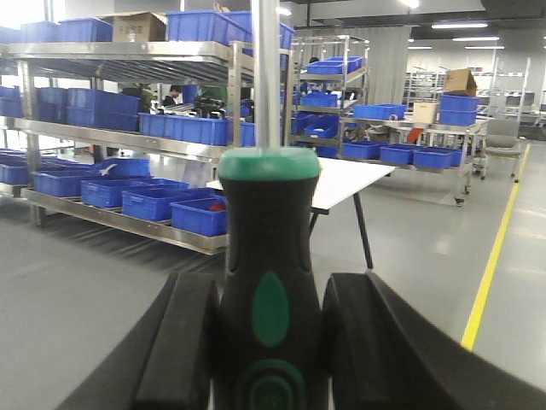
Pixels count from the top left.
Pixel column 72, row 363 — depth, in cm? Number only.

179.9

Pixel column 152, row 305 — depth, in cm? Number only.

9.6

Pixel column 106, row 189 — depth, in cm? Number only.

279.6

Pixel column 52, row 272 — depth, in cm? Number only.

259.9

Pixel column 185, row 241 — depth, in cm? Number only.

239.8

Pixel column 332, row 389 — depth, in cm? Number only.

9.8

